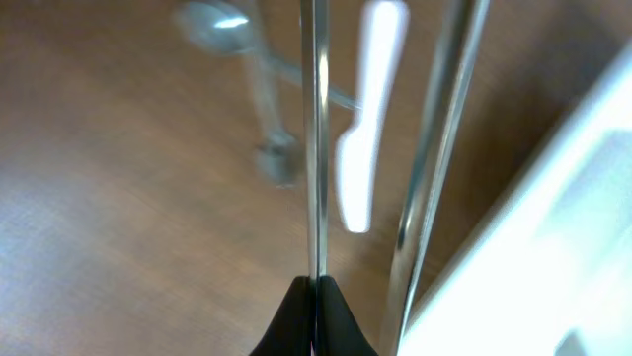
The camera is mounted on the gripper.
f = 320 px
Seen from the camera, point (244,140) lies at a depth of 228 millimeters.
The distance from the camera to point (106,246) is 221 millimeters.
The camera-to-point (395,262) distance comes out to 253 millimeters.
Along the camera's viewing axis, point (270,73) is 226 millimeters out.
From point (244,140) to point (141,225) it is 93 millimeters.
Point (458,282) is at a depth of 262 millimeters.
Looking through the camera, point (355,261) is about 248 millimeters away.
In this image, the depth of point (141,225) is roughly 223 millimeters.
